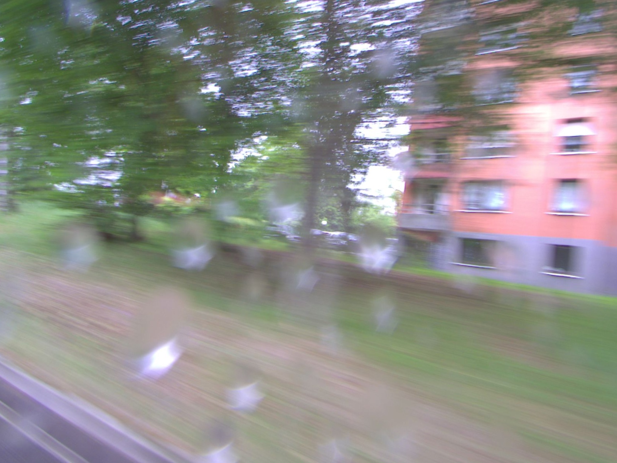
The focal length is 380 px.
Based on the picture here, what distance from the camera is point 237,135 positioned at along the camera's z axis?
211 inches

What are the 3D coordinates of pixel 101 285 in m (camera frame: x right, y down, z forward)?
(-3.12, 0.78, 5.70)

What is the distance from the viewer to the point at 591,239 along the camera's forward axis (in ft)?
53.8

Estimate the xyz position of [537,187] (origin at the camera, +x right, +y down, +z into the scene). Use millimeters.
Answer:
(10664, -1958, 17856)

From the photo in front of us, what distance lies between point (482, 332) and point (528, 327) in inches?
31.0

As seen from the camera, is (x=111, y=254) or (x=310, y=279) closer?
(x=310, y=279)

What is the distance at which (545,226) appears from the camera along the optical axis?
17.5m

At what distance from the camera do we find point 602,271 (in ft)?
60.0

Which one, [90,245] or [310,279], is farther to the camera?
[90,245]

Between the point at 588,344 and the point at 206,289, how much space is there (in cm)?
481

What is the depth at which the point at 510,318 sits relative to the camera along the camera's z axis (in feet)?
17.1

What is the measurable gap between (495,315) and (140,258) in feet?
22.5

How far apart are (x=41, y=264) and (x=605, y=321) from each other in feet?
30.1

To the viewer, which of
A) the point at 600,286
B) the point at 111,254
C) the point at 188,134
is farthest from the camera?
the point at 600,286

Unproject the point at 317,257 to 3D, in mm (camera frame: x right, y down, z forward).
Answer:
(93, 257, 3797)

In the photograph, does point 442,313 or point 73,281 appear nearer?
point 442,313

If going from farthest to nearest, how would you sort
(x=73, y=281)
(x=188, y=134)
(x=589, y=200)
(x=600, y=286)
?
(x=600, y=286) > (x=589, y=200) > (x=188, y=134) > (x=73, y=281)

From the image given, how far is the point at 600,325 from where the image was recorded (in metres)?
5.02

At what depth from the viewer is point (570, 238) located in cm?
1686

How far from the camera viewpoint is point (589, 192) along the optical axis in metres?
16.7

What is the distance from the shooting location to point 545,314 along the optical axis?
5.62m

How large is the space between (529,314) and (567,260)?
1445 cm

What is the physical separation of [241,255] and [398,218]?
1420cm
